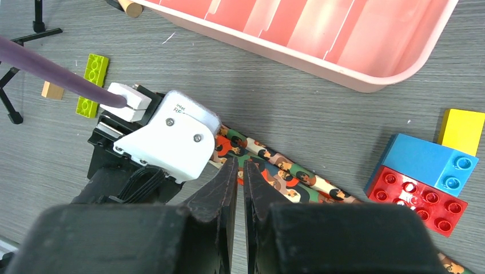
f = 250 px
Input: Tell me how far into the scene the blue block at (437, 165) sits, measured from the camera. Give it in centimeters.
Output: About 18.5 centimeters.
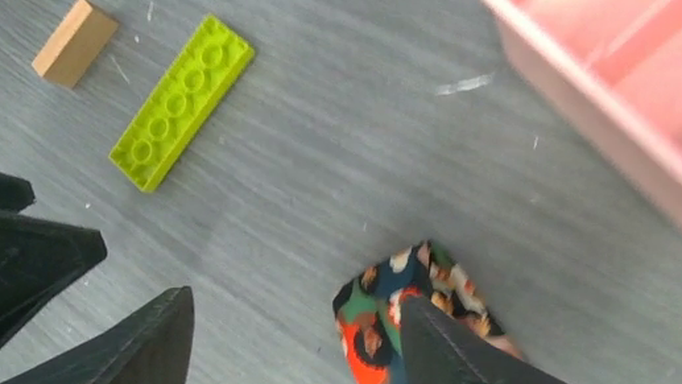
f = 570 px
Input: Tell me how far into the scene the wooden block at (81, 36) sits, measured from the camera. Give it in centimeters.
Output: About 32.3 centimeters.
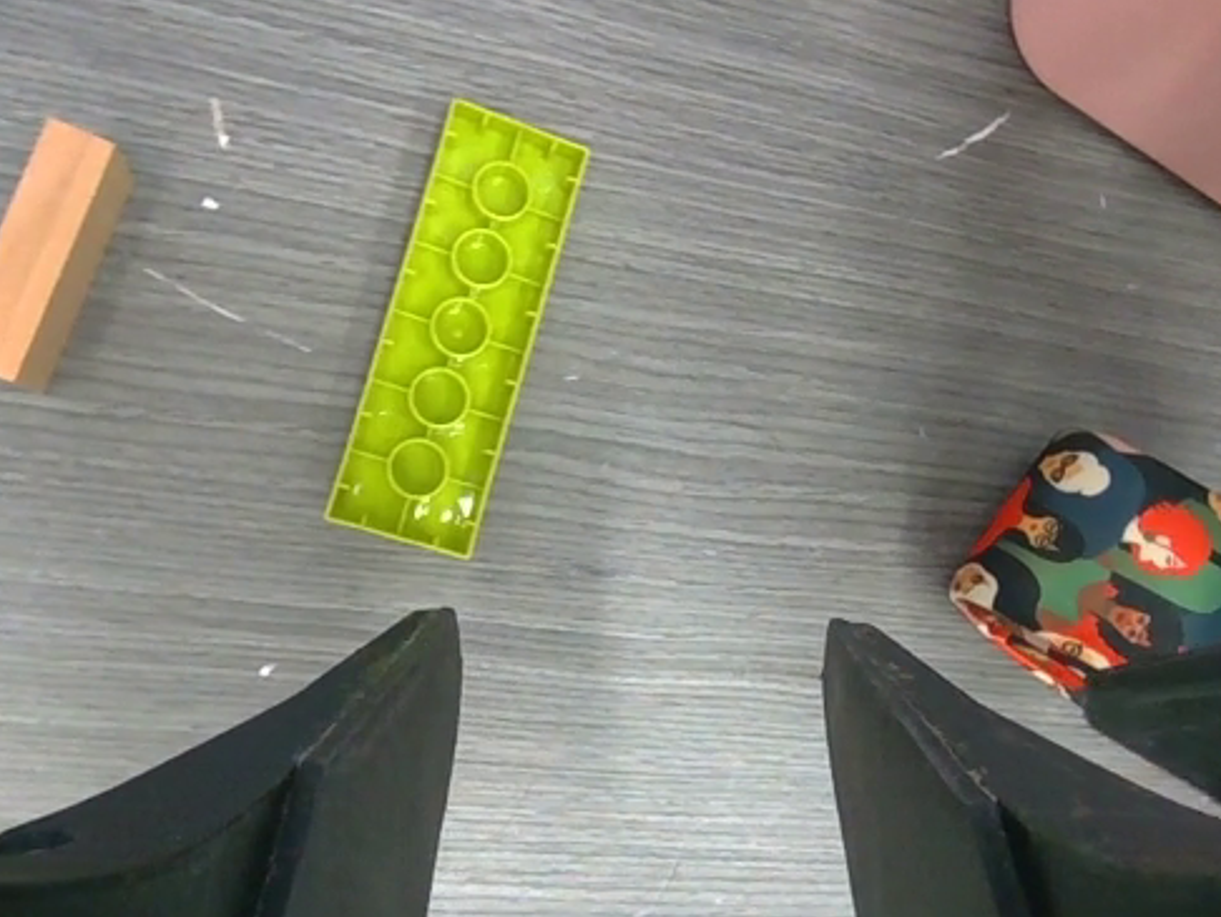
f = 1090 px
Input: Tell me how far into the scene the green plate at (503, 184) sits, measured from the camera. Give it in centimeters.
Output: About 24.0 centimeters.
